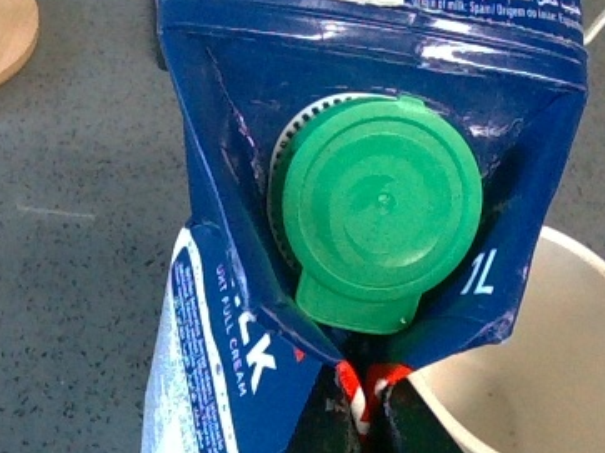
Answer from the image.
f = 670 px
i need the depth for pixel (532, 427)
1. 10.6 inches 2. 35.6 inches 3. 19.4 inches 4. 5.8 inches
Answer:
1
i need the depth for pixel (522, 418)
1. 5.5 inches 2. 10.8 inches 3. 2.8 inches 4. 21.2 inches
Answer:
2
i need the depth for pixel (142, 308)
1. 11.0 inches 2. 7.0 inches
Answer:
1
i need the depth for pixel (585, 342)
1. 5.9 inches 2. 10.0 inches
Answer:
2
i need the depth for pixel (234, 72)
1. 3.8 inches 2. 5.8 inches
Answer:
1
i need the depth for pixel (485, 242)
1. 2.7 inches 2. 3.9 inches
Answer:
2
